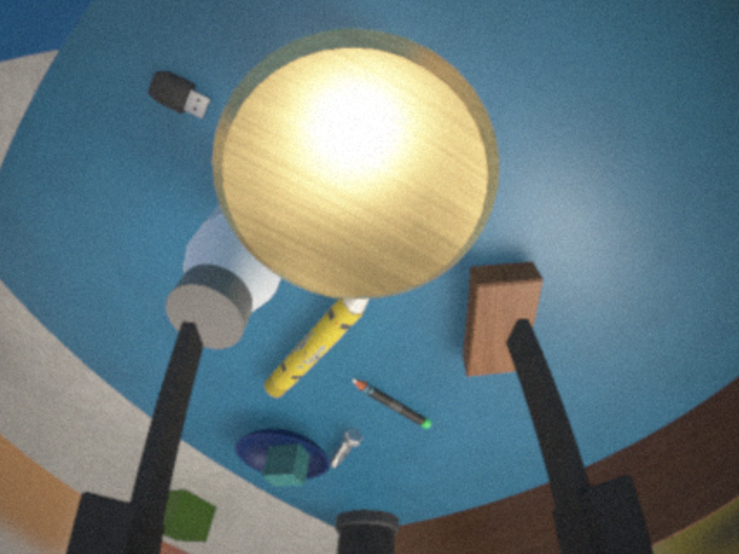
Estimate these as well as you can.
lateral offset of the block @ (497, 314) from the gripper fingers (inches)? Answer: Just about 3.7 inches right.
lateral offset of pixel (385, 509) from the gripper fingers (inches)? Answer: Just about 3.0 inches right.
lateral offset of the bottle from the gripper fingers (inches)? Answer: Just about 1.8 inches left.
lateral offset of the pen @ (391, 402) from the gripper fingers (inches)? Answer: Just about 1.8 inches right.
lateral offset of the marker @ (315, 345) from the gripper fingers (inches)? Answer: Just about 0.6 inches left.
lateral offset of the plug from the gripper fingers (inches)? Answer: Just about 3.5 inches left.
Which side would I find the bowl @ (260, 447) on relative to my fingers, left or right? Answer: Left for the bowl.
